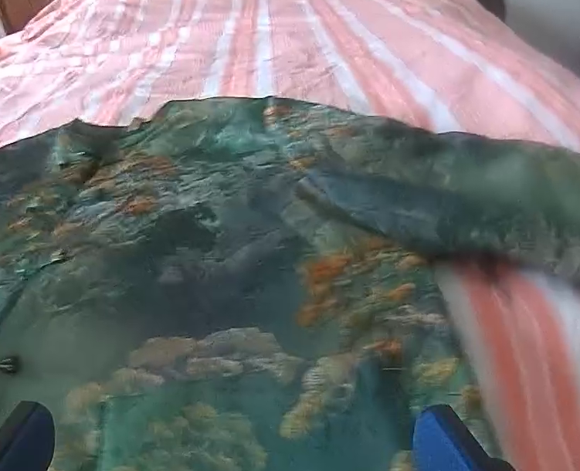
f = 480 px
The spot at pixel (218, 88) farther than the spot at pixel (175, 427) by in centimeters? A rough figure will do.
47 centimeters.
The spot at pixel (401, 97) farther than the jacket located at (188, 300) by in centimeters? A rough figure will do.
28 centimeters.
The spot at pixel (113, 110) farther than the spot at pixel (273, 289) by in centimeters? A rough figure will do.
38 centimeters.
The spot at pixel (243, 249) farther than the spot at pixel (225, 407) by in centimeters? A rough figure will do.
10 centimeters.
